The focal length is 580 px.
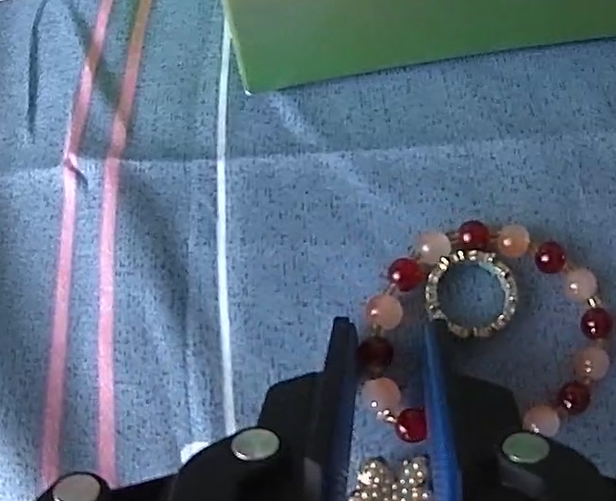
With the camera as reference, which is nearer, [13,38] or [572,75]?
[572,75]

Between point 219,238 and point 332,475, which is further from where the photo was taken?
point 219,238

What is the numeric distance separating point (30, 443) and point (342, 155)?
11.1cm

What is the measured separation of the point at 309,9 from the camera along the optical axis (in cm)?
13.3

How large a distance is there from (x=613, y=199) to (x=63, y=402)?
0.151 metres

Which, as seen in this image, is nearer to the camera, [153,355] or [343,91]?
[153,355]

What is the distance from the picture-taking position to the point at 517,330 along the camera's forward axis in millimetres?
129

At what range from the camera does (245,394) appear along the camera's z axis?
0.426ft

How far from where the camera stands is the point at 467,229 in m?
0.138

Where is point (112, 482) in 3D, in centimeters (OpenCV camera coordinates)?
(-4.7, 5.5, 12.3)

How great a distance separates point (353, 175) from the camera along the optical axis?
14.9 cm

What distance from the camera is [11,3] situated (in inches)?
7.59

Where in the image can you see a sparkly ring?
[473,294]

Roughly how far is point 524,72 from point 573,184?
4.0 centimetres

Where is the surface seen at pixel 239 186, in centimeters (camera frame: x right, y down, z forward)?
(-1.8, -1.7, 15.1)

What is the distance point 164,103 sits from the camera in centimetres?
16.5

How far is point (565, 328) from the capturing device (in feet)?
0.418
